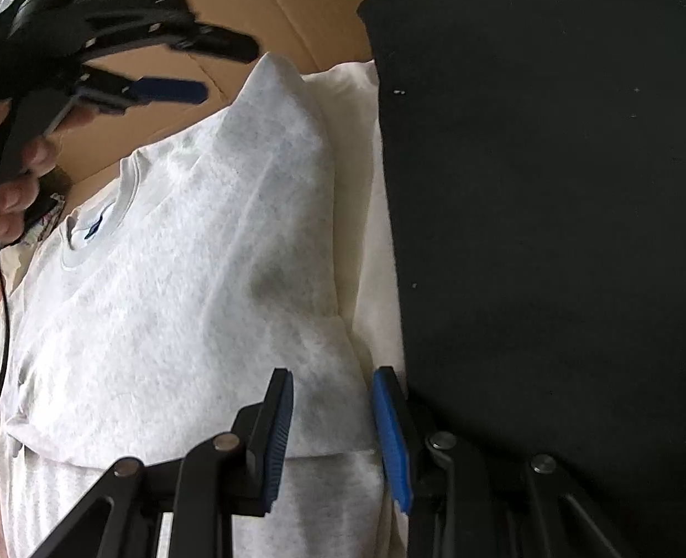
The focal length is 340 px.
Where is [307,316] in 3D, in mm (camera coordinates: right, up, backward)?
(-16, -16, -147)

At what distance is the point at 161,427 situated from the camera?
16.4 centimetres

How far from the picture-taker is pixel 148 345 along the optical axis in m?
0.196

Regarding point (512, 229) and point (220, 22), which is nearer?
point (512, 229)

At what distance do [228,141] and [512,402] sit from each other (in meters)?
0.223

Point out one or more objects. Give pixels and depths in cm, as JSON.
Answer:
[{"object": "black garment", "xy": [577, 190], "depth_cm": 8.1}]

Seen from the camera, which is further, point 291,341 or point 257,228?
point 257,228

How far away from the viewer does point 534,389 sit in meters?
0.079

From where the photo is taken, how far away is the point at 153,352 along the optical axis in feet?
0.624

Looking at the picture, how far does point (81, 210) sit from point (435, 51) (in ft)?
1.731

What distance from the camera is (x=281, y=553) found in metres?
0.094

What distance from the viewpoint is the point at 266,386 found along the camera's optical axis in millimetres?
138

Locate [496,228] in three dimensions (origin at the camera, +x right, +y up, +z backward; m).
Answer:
(0.047, 0.016, -0.096)

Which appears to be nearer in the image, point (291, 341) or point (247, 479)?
point (247, 479)

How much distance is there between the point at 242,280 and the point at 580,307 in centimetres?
14.7

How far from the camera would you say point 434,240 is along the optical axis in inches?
4.20

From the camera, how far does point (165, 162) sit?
0.294 m

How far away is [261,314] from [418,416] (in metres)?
0.090
